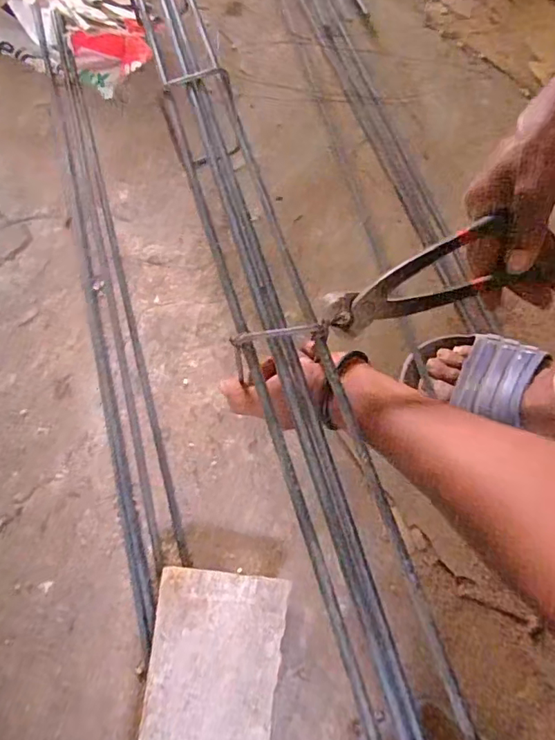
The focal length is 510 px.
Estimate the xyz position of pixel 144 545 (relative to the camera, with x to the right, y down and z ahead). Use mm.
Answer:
(-129, 165, 511)

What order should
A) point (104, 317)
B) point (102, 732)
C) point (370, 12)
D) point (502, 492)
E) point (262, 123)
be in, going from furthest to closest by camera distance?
1. point (370, 12)
2. point (262, 123)
3. point (104, 317)
4. point (102, 732)
5. point (502, 492)

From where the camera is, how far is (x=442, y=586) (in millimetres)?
514

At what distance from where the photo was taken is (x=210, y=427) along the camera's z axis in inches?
21.56

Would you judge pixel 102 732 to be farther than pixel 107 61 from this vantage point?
No

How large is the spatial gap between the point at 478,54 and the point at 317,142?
12.10 inches

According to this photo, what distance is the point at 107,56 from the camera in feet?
2.232

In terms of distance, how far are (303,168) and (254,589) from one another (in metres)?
0.493

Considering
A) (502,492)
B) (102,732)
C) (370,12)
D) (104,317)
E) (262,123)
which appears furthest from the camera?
(370,12)

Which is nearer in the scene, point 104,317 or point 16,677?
point 16,677

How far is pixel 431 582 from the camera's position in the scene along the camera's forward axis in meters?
0.514

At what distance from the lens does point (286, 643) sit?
1.638 feet

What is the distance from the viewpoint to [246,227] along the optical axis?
388 millimetres

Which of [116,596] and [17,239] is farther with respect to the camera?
[17,239]

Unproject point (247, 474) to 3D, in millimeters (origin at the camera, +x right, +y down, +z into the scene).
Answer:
(-32, 104, 537)

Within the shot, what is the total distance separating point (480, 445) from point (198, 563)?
0.311 meters

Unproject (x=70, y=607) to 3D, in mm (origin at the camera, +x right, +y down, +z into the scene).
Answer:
(-194, 217, 500)

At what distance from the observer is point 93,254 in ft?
1.950

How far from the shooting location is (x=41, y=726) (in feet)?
1.557

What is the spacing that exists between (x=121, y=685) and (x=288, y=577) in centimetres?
17.2

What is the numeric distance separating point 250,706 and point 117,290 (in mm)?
422

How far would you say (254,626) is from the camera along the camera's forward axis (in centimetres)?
47.5

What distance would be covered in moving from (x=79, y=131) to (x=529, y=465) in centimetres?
65.8
